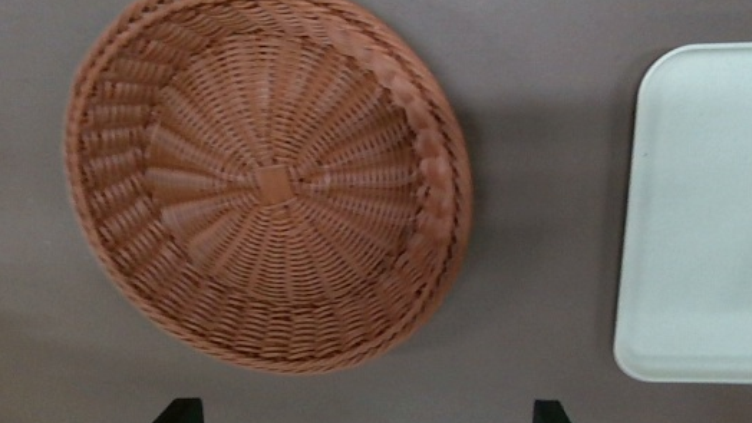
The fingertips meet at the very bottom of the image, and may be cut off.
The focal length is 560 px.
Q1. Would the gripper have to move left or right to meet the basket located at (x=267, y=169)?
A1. Left

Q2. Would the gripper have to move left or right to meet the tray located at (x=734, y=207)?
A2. Right

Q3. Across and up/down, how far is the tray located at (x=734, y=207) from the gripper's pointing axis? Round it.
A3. 10 in to the right, 1 in up

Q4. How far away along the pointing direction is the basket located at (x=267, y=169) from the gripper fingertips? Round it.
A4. 11 in

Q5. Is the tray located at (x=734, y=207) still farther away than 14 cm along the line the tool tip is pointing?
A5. Yes

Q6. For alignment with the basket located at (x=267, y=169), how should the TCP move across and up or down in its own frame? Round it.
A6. 4 in to the left, 2 in up

